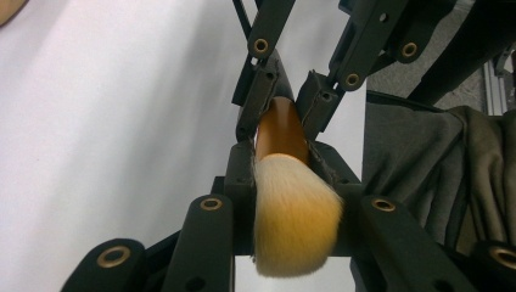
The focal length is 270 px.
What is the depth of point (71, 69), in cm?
20.5
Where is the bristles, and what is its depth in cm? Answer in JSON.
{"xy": [295, 224], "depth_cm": 6.6}
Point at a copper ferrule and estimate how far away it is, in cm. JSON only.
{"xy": [280, 130], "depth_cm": 9.4}
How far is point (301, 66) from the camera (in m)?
0.23
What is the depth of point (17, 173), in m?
0.18
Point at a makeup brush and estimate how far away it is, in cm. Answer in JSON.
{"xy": [292, 201], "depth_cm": 6.8}
